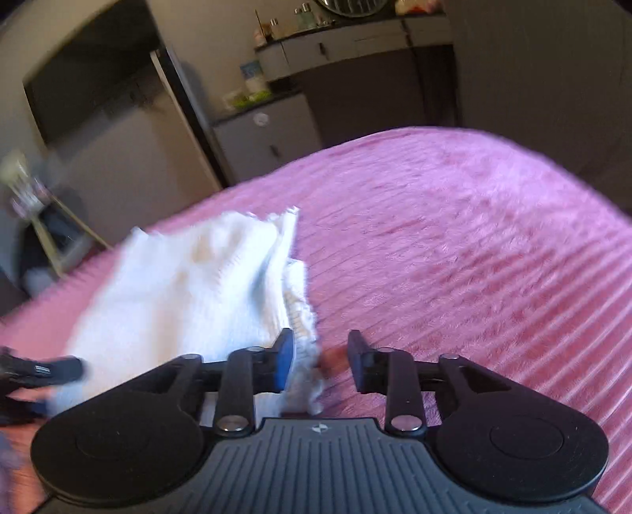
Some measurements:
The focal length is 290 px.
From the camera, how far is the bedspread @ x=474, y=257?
Depth: 171 millimetres.
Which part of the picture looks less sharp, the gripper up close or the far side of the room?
The far side of the room looks less sharp than the gripper.
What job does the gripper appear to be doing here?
It appears to be handling a white cloth on a bed, perhaps to fold it or pick it up.
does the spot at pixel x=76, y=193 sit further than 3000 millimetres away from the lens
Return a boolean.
false
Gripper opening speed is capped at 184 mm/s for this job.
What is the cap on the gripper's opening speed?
The gripper's opening speed is capped at 184 mm/s.
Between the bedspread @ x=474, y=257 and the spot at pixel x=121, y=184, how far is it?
About 1869 millimetres.
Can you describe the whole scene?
A black two-jawed gripper is held over a bed with a ribbed pink cover, next to a crumpled white cloth. Behind the bed are drawers with items on top, part of a mirror, and a dark screen on the wall.
